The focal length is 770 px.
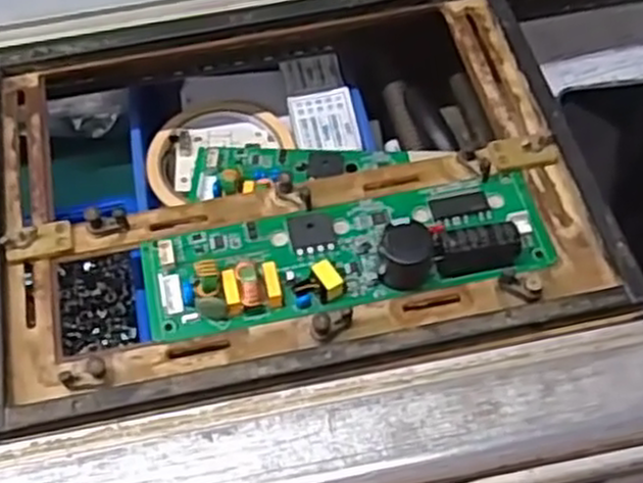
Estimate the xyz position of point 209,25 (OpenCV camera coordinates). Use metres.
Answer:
(-0.066, -0.126, 0.450)

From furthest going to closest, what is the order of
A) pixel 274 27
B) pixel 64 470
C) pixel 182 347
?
pixel 274 27
pixel 182 347
pixel 64 470

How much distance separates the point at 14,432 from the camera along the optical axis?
32.0cm

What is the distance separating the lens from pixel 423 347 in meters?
0.343

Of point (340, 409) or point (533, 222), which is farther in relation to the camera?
point (533, 222)

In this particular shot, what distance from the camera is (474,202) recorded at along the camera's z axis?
0.388m

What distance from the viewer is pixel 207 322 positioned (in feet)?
1.154

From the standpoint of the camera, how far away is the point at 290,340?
348mm

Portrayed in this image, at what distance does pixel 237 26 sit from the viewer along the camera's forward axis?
45.4 cm

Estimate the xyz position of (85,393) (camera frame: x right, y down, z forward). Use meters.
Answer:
(-0.102, 0.066, 0.328)

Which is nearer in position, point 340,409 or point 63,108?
point 340,409

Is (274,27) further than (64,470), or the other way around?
(274,27)

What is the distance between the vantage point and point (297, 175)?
0.472 metres

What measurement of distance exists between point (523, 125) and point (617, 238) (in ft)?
0.271

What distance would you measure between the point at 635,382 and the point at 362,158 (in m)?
0.214

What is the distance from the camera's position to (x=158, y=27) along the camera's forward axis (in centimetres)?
44.2

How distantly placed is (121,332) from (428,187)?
17.7 cm

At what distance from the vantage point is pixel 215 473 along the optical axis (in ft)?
1.000

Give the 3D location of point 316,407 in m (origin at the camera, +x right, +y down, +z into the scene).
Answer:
(-0.002, 0.069, 0.320)

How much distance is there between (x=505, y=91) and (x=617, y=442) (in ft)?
0.648

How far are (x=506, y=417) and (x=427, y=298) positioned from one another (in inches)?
2.62

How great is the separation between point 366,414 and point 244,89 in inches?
11.10

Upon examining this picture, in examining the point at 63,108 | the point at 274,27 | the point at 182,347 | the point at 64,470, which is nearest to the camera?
the point at 64,470
